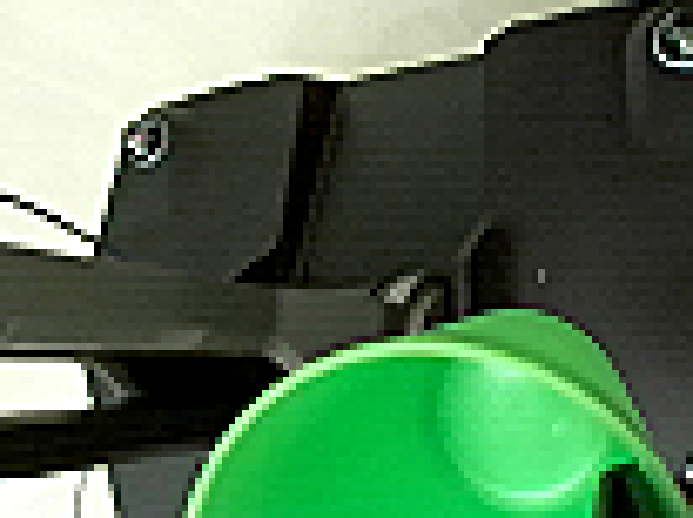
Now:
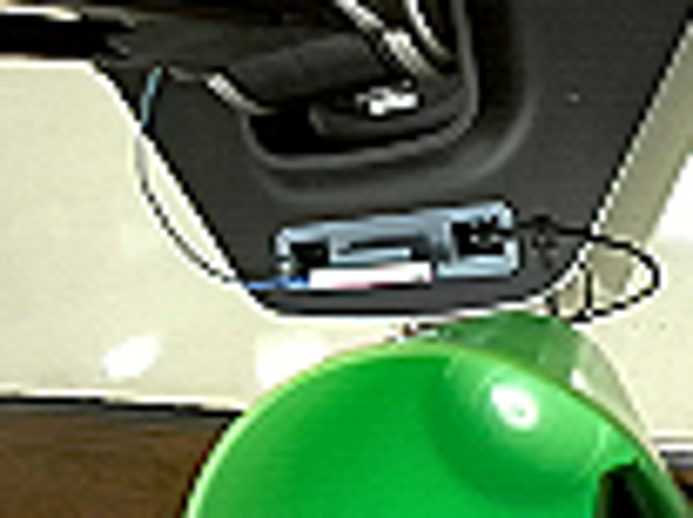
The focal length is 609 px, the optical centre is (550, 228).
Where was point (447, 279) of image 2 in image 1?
out of view
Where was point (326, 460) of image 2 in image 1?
moved
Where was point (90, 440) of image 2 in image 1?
out of view
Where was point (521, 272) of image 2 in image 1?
out of view
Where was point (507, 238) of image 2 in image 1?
out of view
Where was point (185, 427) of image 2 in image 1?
out of view
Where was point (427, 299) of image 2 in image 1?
out of view
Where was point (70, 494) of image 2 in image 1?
out of view
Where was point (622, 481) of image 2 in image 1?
on the gripper
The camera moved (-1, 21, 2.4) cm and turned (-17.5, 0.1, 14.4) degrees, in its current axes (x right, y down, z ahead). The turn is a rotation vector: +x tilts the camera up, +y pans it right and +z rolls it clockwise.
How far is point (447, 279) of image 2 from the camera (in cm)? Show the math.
Same point in image 1: out of view, so can't triangulate
Depth by eye ≈ 45.8 cm
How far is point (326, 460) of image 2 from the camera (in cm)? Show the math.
Same point in image 1: it moved, so can't triangulate
Depth by eye ≈ 17.0 cm
